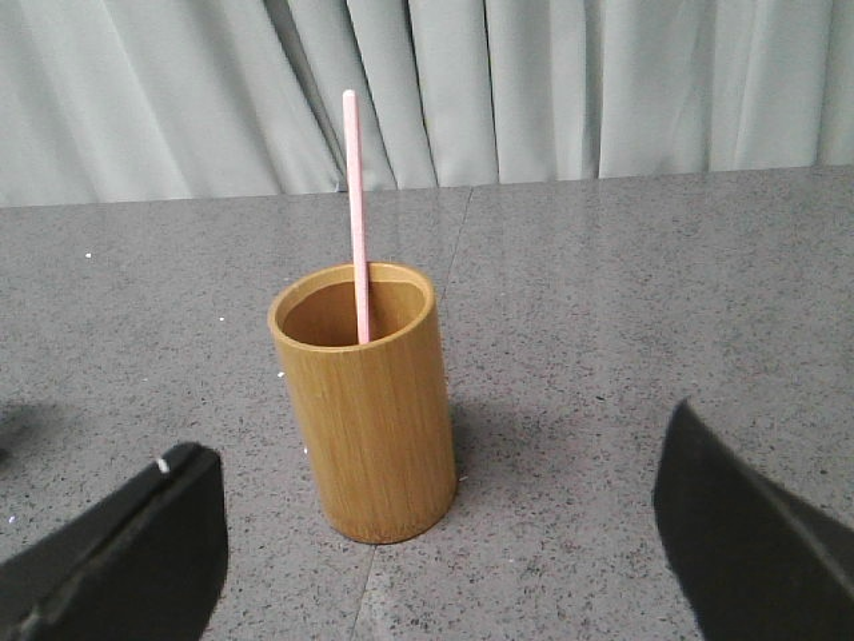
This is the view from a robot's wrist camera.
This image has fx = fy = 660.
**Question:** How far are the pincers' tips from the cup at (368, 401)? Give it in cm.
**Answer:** Roughly 18.9 cm.

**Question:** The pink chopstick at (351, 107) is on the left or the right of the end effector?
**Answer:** Left.

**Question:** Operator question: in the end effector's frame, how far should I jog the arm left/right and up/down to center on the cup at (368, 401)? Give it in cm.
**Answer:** Left by 2.9 cm, then down by 7.7 cm.

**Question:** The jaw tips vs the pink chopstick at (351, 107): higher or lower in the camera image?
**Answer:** Lower.

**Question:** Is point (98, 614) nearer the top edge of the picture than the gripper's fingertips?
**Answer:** No.

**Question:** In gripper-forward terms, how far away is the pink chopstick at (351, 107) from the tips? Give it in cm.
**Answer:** Roughly 25.4 cm.

